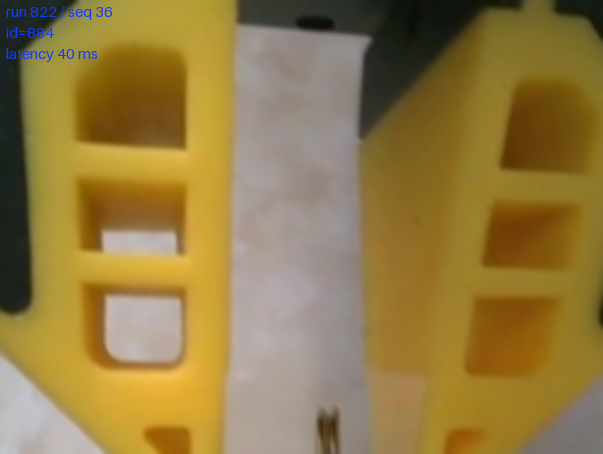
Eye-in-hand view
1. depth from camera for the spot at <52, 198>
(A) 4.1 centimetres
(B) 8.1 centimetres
B
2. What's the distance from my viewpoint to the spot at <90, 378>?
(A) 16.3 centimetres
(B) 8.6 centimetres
B
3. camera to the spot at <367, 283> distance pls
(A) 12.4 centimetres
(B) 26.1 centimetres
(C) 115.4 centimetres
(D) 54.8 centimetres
A
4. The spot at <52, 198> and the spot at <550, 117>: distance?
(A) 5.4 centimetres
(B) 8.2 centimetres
A
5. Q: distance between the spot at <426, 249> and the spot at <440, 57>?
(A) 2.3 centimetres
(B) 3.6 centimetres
A
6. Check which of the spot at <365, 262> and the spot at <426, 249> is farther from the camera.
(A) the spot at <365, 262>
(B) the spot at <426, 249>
A
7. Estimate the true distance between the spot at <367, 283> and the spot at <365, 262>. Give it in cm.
0.4 centimetres
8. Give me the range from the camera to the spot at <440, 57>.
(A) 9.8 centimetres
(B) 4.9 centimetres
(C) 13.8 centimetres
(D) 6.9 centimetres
A
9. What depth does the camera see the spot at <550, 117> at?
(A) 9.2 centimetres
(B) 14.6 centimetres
A
